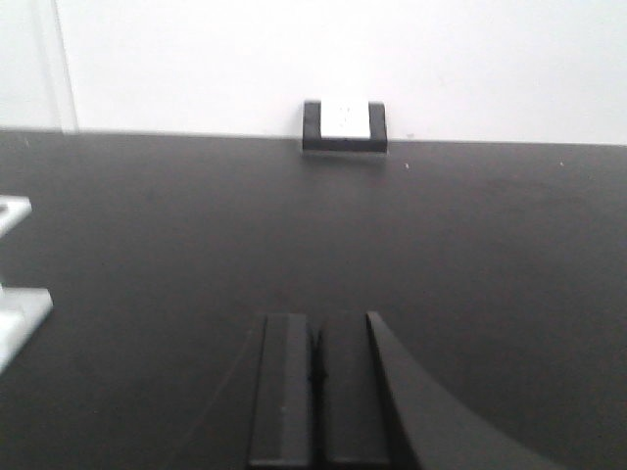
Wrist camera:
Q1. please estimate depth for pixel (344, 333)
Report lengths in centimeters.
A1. I'd say 10.6 cm.

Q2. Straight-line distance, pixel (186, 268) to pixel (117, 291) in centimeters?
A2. Close to 6.7 cm.

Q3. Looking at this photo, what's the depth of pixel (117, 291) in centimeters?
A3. Its depth is about 43.8 cm.

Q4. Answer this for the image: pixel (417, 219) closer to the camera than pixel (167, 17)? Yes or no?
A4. Yes.

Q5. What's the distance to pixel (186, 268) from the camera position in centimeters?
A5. About 47.8 cm.

